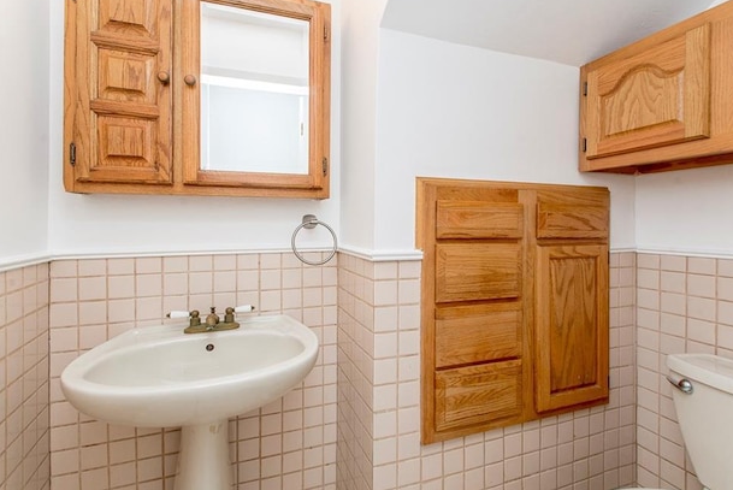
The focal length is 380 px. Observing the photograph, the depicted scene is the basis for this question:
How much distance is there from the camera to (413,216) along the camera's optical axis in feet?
3.85

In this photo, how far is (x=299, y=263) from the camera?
1433 millimetres

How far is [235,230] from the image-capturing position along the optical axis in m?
1.36

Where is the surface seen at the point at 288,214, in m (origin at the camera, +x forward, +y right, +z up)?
(1.42, -0.30, 0.11)

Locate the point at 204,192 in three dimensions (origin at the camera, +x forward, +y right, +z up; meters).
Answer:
(1.20, -0.52, 0.17)

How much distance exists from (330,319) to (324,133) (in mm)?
708

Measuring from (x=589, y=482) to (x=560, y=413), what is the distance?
34cm

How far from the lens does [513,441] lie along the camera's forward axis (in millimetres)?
1303

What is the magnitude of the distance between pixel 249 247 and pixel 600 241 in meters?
1.32

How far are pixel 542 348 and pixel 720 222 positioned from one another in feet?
2.38

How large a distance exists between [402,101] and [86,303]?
119cm

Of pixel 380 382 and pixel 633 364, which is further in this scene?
pixel 633 364

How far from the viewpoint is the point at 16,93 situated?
983 mm

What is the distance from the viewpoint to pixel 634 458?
1527 mm

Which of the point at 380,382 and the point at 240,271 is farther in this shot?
the point at 240,271

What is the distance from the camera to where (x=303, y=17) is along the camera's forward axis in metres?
1.29

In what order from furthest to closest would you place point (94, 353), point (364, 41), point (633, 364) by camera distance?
point (633, 364), point (364, 41), point (94, 353)

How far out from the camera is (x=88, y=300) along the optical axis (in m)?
1.20

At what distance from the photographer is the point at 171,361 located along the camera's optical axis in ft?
3.91

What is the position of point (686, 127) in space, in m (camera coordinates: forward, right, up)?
(1.07, 0.91, 0.33)

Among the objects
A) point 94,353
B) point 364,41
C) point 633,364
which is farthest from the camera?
point 633,364

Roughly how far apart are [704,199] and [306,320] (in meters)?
1.49
